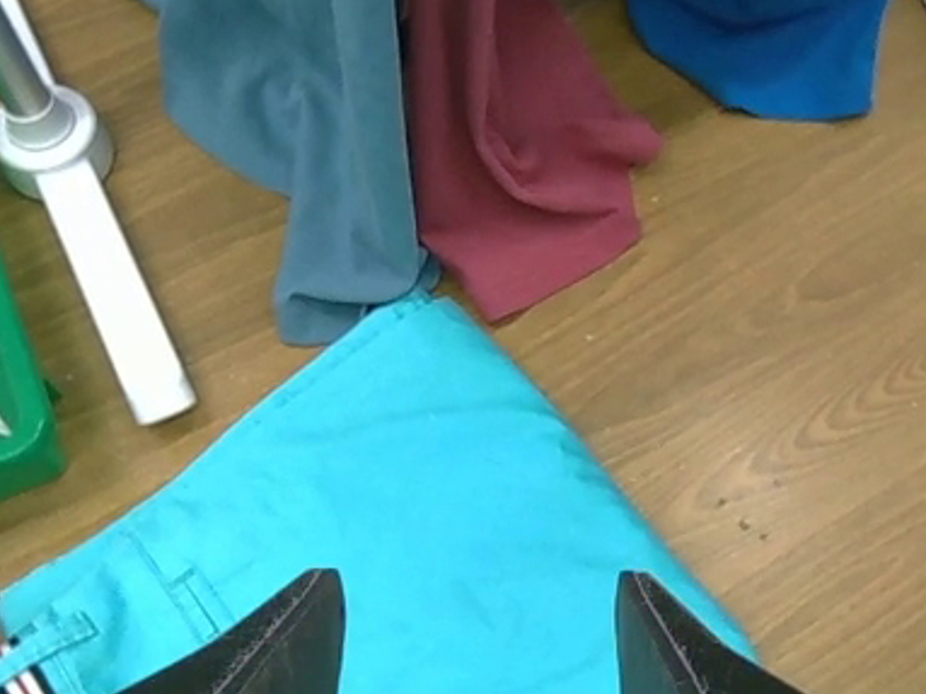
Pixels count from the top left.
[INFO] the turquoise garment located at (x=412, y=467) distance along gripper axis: 20.8 centimeters
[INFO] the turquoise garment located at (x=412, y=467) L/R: left
